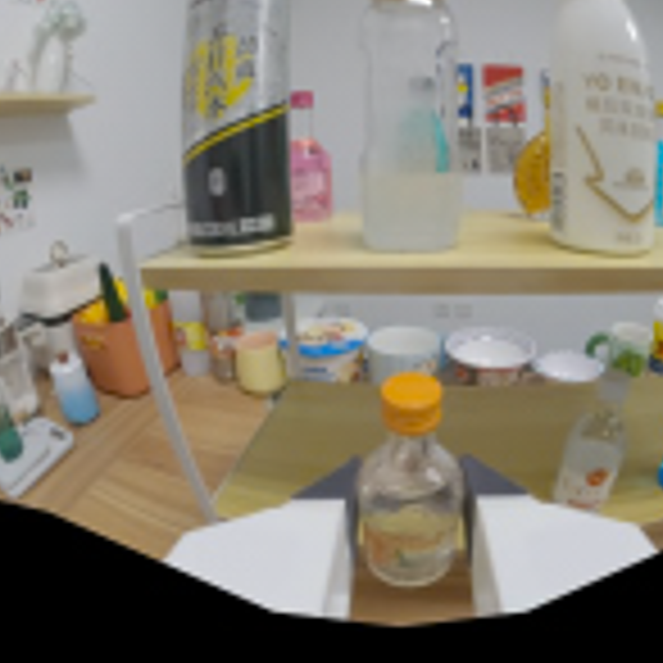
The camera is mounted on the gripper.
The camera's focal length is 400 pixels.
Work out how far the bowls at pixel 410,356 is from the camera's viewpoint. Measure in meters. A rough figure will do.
I'd estimate 0.59 meters.
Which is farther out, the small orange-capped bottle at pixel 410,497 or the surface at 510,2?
The surface at 510,2 lies farther out.
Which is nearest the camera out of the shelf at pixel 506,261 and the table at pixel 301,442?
It looks like the shelf is nearer.
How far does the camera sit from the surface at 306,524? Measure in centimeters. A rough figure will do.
Roughly 9 centimeters from the viewpoint.
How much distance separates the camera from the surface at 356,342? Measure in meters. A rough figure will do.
Around 0.62 meters.
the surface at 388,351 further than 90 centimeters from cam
No
